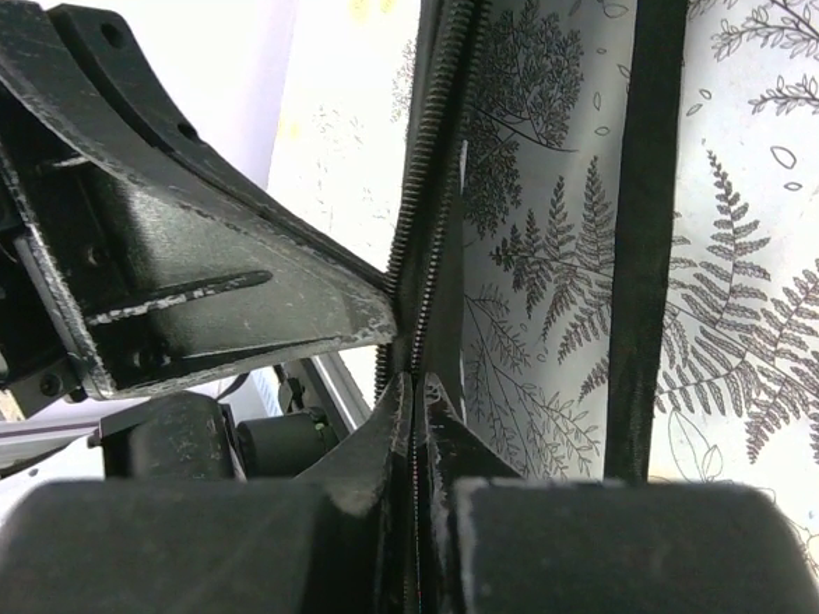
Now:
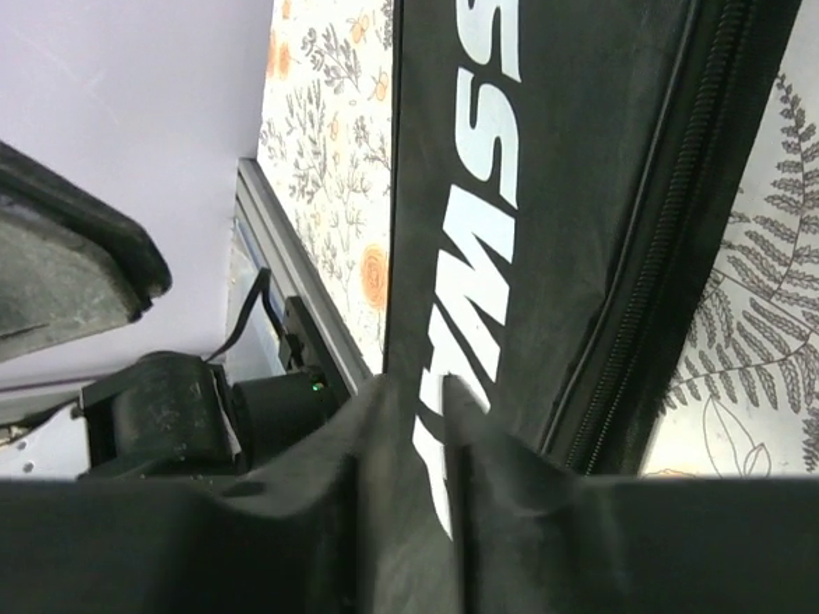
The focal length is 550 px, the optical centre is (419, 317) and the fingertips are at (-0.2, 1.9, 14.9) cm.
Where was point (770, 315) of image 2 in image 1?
[716, 339]
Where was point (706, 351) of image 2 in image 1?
[668, 371]
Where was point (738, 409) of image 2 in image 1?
[695, 417]
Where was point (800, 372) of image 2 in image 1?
[740, 384]
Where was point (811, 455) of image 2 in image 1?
[752, 450]
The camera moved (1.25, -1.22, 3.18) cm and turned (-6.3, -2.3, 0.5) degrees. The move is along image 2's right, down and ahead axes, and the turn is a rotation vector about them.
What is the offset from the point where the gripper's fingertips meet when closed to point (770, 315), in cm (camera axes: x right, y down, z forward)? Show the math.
Same point in image 1: (716, 339)
Lens distortion: small
Without the rotation = (716, 339) rotated by (6.3, 2.3, -0.5) degrees = (746, 275)
Disparity in y = 275 - 315 = -40 px
Pixels from centre = 275 - 317 = -42 px
Depth = (focal length * move down - pixels from centre * move ahead) / disparity = (550 * (-1.22) - (-42) * 3.18) / (-40) = (-671 - (-133.56)) / (-40) = -537.44 / (-40) = 13.4 cm
Right of the camera: about 8.7 cm
Down from the camera: about -0.1 cm
Offset = (right, down, depth) - fingertips = (8.7, -0.1, 13.4) - (-0.2, 1.9, 14.9) = (8.9, -2.0, -1.5) cm
Would closing now pinch that exact spot? no
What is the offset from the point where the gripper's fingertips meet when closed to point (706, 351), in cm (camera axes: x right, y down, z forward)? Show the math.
Same point in image 1: (668, 371)
Lens distortion: small
Without the rotation = (668, 371) rotated by (6.3, 2.3, -0.5) degrees = (694, 308)
Disparity in y = 308 - 351 = -43 px
Pixels from centre = 308 - 317 = -9 px
Depth = (focal length * move down - pixels from centre * move ahead) / disparity = (550 * (-1.22) - (-9) * 3.18) / (-43) = (-671 - (-28.62)) / (-43) = -642.38 / (-43) = 14.9 cm
Right of the camera = (x - centre x) * depth / focal length = (706 - 419) * 14.9 / 550 = 7.8 cm
Down from the camera = (y - centre y) * depth / focal length = (351 - 317) * 14.9 / 550 = 0.9 cm
Offset = (right, down, depth) - fingertips = (7.8, 0.9, 14.9) - (-0.2, 1.9, 14.9) = (8.0, -1.0, 0.0) cm
Would closing now pinch that exact spot? no
